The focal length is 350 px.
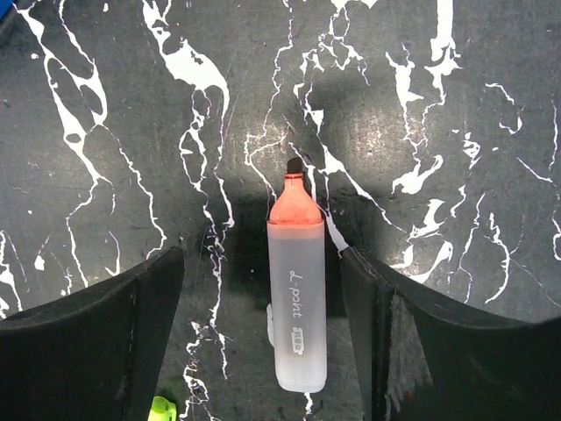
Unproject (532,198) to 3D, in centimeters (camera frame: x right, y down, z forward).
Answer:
(10.4, -0.6, 14.0)

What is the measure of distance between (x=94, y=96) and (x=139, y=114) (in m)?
0.022

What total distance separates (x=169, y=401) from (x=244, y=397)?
0.040m

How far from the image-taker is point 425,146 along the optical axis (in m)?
0.141

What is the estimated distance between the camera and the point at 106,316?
8.0cm

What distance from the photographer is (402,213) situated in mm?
147

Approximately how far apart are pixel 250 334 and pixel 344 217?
72 millimetres

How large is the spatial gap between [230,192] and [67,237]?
0.084 m

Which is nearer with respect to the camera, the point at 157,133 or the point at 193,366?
the point at 157,133

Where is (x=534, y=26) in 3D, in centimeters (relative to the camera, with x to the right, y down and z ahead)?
(9.5, -7.0, 12.8)

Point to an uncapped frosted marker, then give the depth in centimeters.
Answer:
[296,308], 14.6 centimeters

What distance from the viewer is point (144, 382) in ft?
0.342

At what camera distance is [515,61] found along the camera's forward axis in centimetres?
13.1

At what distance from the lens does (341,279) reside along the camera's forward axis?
0.511 feet

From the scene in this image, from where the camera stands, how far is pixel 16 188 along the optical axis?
16.2cm

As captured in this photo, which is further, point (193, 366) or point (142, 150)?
point (193, 366)

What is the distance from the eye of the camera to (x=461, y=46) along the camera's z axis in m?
0.132
